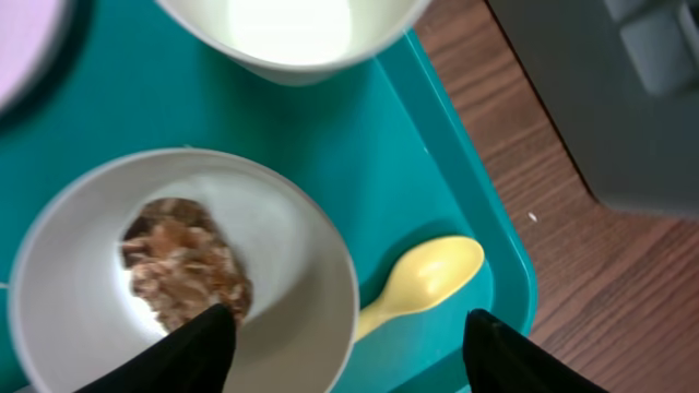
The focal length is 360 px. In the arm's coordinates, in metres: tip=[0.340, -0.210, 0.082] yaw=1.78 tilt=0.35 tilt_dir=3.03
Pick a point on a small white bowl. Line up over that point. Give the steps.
Small white bowl: pixel (81, 331)
Going straight down, the gripper lands at: (334, 267)
Gap right in the picture ≈ -0.098 m
Gap up in the picture ≈ -0.024 m
Picture right, in the arm's axes = (cos(yaw), sin(yaw)) = (cos(1.78), sin(1.78)) = (-0.208, 0.978)
Picture up, in the arm's axes = (-sin(yaw), cos(yaw)) = (-0.978, -0.208)
Move = gap right · picture right + gap up · picture up = -0.098 · (-0.208, 0.978) + (-0.024) · (-0.978, -0.208) = (0.044, -0.091) m
New position = tip + move = (0.340, -0.210) + (0.044, -0.091) = (0.384, -0.301) m
Length of the move = √(0.044² + (-0.091)²) = 0.101 m
Lined up already (within 0.02 m)? 0.101 ≥ 0.02, so no
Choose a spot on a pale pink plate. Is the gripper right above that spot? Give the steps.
Pale pink plate: pixel (39, 20)
Going straight down, the gripper lands at: (334, 267)
Gap right in the picture ≈ -0.120 m
Gap up in the picture ≈ 0.099 m
Picture right, in the arm's axes = (cos(yaw), sin(yaw)) = (cos(1.78), sin(1.78)) = (-0.208, 0.978)
Picture up, in the arm's axes = (-sin(yaw), cos(yaw)) = (-0.978, -0.208)
Move = gap right · picture right + gap up · picture up = -0.120 · (-0.208, 0.978) + 0.099 · (-0.978, -0.208) = (-0.072, -0.138) m
New position = tip + move = (0.340, -0.210) + (-0.072, -0.138) = (0.268, -0.348) m
Length of the move = √((-0.072)² + (-0.138)²) = 0.156 m
Lined up (within 0.02 m)? 0.156 ≥ 0.02, so no
